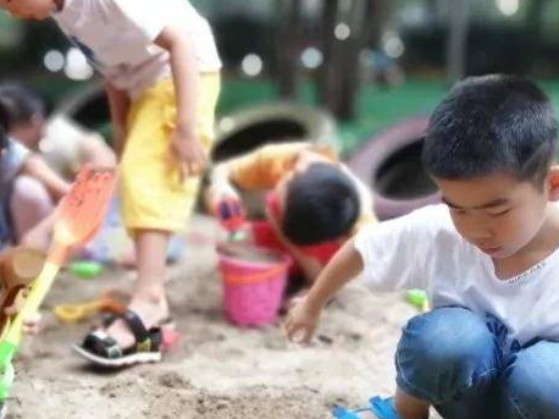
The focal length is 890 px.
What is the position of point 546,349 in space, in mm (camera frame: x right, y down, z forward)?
(468, 248, 1596)

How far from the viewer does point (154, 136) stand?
2625mm

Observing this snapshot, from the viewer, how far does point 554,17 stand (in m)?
17.1

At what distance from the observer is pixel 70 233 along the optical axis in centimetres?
214

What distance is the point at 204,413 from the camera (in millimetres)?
2029

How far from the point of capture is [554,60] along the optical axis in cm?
1663

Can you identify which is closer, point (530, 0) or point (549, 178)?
point (549, 178)

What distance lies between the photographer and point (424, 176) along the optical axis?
4.06m

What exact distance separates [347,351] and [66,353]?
0.79 m

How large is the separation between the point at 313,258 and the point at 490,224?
140 centimetres

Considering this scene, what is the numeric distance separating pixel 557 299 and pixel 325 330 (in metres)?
1.14

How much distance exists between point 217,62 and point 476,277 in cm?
131

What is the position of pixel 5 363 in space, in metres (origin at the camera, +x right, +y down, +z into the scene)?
(-0.58, 0.32, 1.82)

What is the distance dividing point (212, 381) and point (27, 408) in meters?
0.48

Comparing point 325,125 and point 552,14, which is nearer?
point 325,125

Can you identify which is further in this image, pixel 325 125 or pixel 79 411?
pixel 325 125

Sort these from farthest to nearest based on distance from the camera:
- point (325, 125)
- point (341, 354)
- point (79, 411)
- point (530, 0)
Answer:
point (530, 0) → point (325, 125) → point (341, 354) → point (79, 411)

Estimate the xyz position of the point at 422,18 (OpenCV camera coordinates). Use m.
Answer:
(2.93, -3.90, 18.71)

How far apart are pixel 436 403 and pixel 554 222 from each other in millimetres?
428

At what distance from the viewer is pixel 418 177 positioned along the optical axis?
415cm

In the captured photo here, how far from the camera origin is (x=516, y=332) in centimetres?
169

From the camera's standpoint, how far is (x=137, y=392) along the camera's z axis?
2.15 m

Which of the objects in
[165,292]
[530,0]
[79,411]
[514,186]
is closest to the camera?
[514,186]
